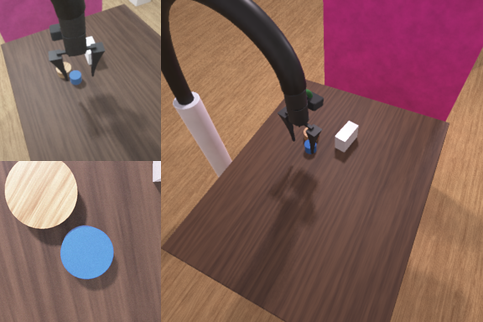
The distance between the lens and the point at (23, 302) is 16.5 centimetres.
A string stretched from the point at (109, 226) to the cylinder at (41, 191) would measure 6.1 centimetres.
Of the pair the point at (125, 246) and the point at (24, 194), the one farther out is the point at (125, 246).
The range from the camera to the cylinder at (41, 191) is 13.2 centimetres.
